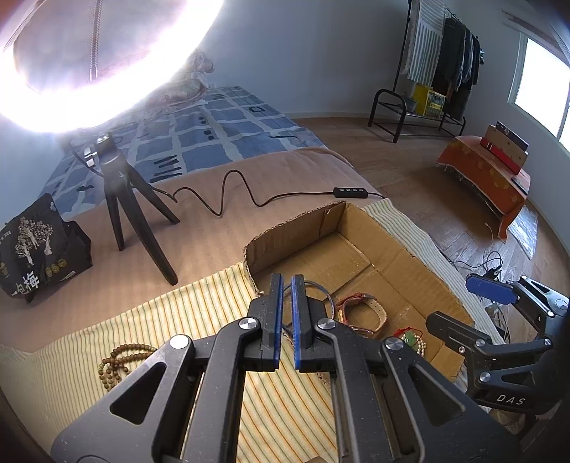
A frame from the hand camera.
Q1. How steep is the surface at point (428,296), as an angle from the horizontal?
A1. approx. 80°

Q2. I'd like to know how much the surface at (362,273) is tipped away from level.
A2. approx. 6°

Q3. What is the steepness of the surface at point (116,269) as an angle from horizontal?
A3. approx. 0°

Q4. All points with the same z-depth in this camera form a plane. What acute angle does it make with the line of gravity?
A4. approx. 47°

